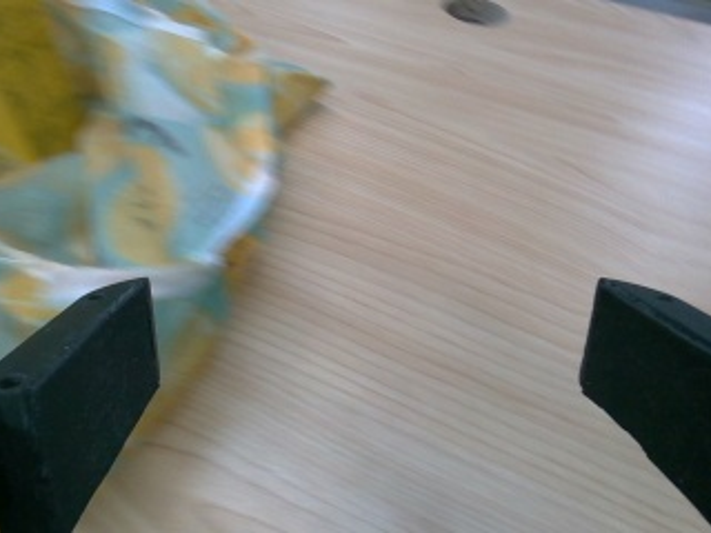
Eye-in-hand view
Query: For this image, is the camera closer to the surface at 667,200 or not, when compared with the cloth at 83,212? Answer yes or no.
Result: no
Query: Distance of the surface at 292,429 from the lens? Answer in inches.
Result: 6.1
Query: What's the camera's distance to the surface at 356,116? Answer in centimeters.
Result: 26.8
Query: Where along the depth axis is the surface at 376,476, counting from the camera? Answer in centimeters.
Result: 14.9
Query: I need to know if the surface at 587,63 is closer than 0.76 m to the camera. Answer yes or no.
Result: yes
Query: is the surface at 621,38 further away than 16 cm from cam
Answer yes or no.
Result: yes
